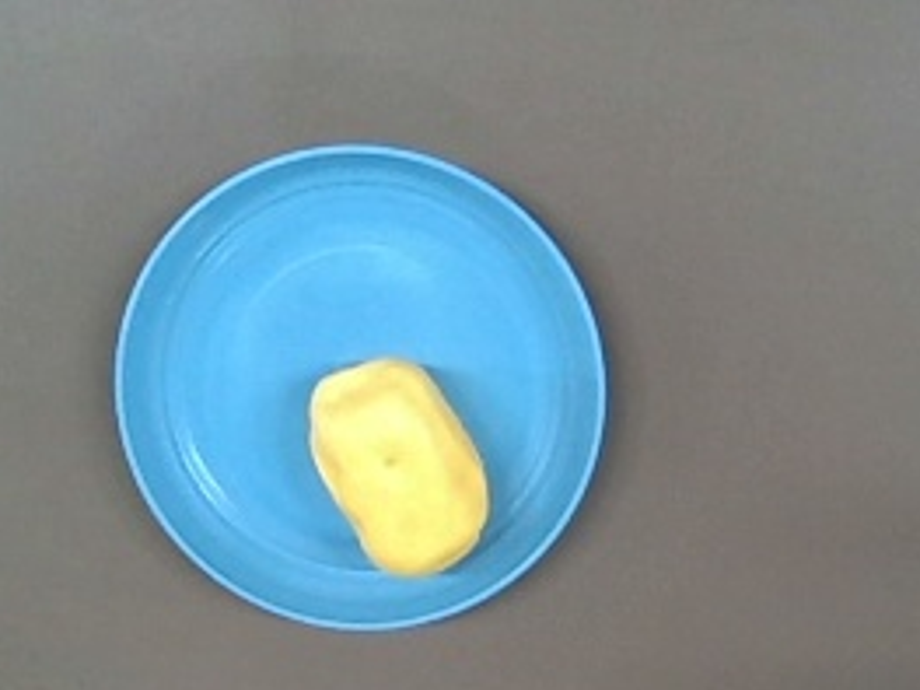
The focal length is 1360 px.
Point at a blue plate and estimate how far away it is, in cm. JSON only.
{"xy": [334, 257], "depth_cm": 55.5}
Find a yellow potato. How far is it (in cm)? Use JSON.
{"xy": [397, 457], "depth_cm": 52.9}
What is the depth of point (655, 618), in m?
0.592
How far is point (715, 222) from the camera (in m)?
0.554
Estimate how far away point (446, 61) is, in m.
0.540
